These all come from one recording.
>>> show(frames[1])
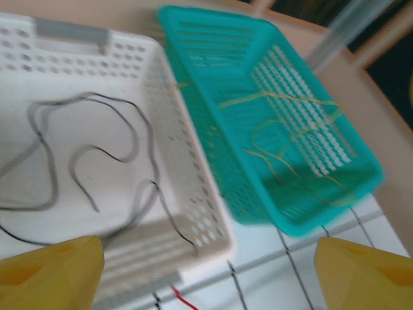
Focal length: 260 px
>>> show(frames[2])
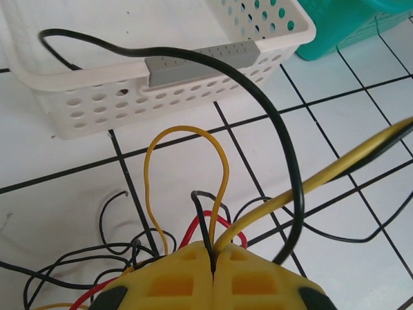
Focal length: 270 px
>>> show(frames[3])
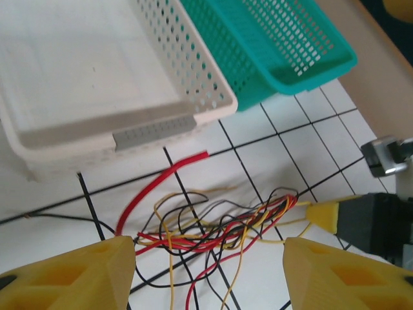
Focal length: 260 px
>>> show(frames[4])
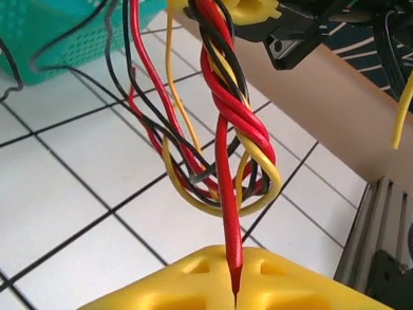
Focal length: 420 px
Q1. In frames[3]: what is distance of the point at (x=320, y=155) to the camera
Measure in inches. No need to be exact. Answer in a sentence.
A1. The estimated depth of the point at (x=320, y=155) from the camera is 17 in.

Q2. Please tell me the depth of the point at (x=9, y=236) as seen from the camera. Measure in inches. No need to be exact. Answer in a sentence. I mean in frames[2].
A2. Relative to the camera, the point at (x=9, y=236) sits at a depth of 7 in.

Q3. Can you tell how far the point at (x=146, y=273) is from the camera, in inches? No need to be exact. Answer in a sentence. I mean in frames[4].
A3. Relative to the camera, the point at (x=146, y=273) sits at a depth of 13 in.

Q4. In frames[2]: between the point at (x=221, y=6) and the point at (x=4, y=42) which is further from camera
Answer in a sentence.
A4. Of the point at (x=221, y=6) and the point at (x=4, y=42), the camera is farther from the point at (x=221, y=6).

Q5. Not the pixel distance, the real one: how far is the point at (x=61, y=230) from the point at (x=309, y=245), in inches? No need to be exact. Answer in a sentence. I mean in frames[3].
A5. As the crow flies, the point at (x=61, y=230) to the point at (x=309, y=245) is 9 in.

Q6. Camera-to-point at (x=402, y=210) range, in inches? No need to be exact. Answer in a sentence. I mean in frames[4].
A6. The depth of the point at (x=402, y=210) is 25 in.

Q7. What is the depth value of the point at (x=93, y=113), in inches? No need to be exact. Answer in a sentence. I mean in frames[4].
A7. Judging by eye, the point at (x=93, y=113) is 17 in from the camera.

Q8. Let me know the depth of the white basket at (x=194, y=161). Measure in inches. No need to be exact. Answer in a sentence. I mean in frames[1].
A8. Judging by eye, the white basket at (x=194, y=161) is 11 in from the camera.

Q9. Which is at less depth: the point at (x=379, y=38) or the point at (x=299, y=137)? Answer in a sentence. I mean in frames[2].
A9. The point at (x=379, y=38) and the point at (x=299, y=137) differ in depth, and the closer of them is the point at (x=299, y=137).

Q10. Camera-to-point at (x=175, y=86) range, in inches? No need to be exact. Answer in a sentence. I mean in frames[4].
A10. In camera coordinates, the point at (x=175, y=86) has a depth of 22 in.

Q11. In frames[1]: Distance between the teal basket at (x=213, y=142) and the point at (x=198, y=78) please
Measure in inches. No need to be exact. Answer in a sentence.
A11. The distance from the teal basket at (x=213, y=142) to the point at (x=198, y=78) is 3 in.

